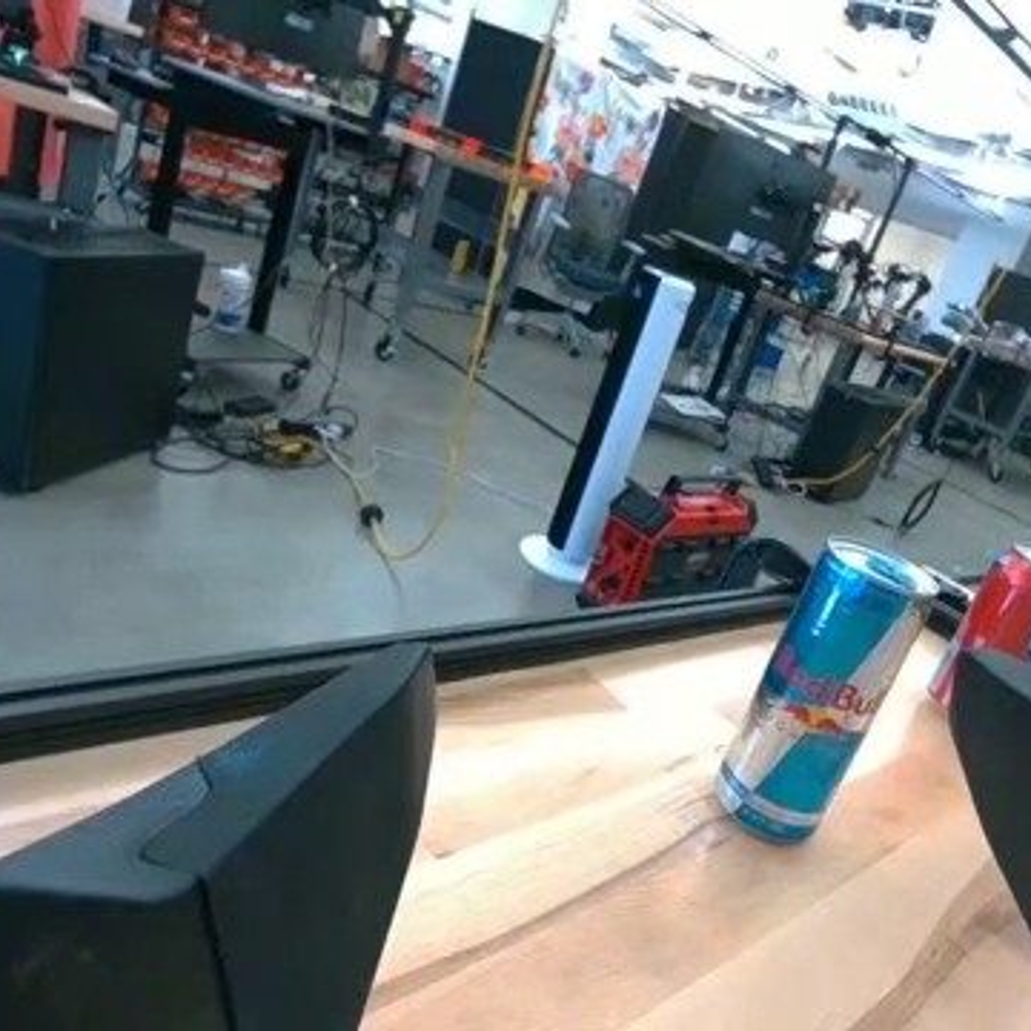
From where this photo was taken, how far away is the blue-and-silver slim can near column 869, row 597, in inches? 14.9
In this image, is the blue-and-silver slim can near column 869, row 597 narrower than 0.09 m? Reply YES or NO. YES
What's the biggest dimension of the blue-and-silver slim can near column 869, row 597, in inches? 5.5
